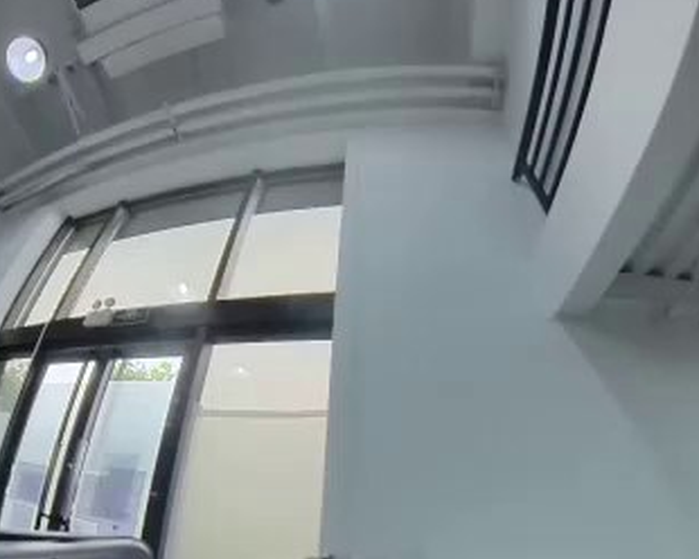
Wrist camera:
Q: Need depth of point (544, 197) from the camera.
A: 209.3 cm
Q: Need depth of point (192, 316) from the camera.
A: 209.8 cm
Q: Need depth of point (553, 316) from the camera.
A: 162.2 cm
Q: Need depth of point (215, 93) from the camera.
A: 303.8 cm
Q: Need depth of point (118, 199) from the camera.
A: 344.8 cm
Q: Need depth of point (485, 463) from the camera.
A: 117.5 cm
